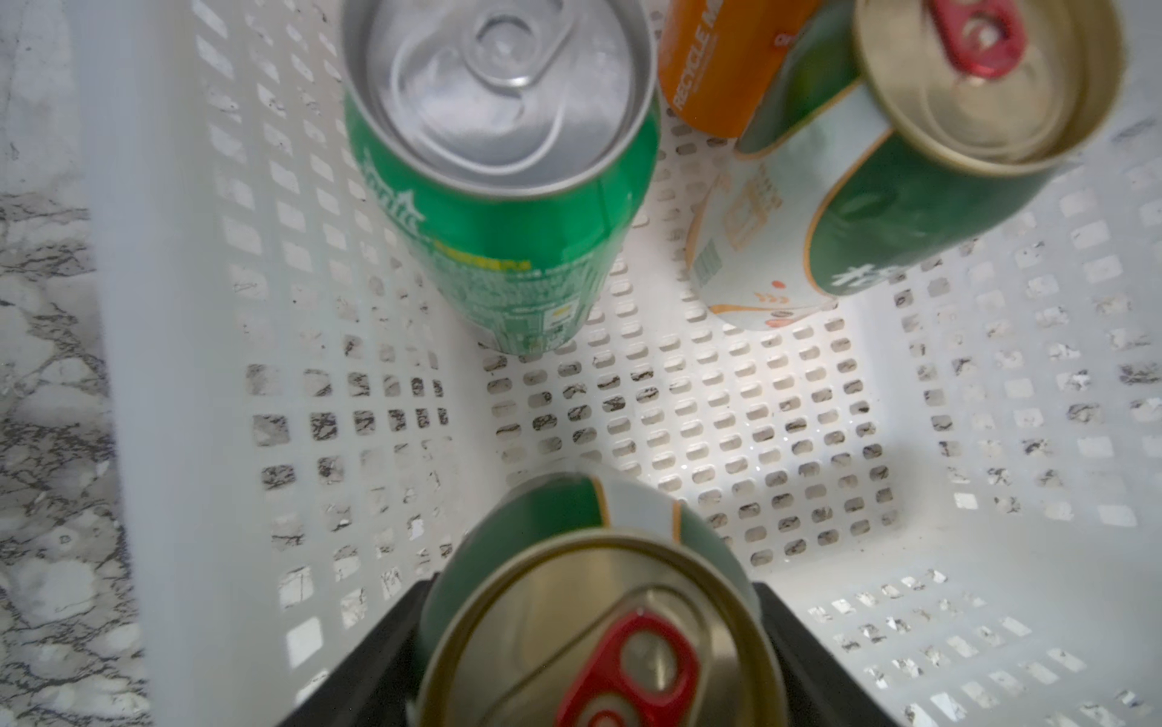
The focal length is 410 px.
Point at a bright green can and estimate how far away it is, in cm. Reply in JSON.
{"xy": [502, 107], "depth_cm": 6.6}
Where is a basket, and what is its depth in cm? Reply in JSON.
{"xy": [914, 450], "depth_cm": 18.8}
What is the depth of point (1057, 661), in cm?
12.6
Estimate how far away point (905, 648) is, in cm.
14.6
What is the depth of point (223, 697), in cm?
7.0
